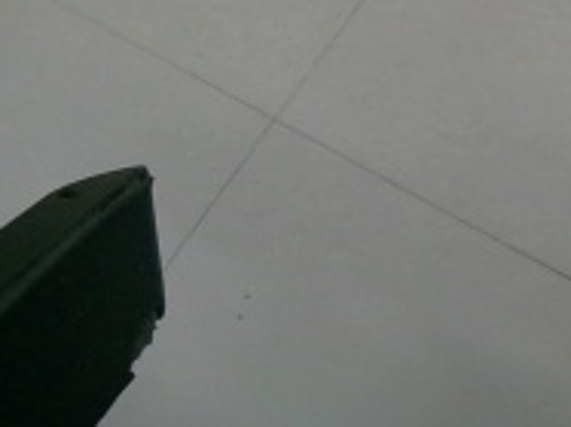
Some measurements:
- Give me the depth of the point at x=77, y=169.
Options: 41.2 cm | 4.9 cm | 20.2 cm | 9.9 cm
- 20.2 cm
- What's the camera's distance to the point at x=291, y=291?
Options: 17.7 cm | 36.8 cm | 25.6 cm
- 17.7 cm
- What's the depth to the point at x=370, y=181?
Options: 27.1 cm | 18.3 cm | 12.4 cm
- 18.3 cm
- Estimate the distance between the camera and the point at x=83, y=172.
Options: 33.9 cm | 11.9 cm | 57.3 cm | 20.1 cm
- 20.1 cm
